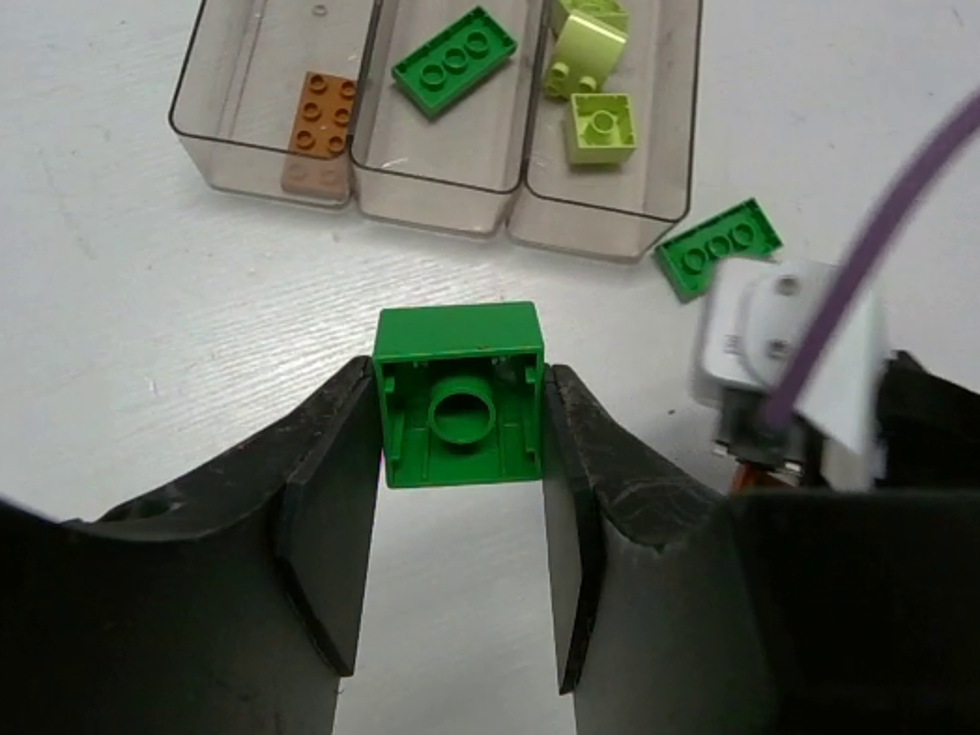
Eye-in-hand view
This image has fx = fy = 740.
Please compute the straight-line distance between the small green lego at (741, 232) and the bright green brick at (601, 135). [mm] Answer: Roughly 94 mm.
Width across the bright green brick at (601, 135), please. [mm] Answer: It measures about 37 mm.
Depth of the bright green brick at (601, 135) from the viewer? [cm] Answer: Maybe 38.6 cm.
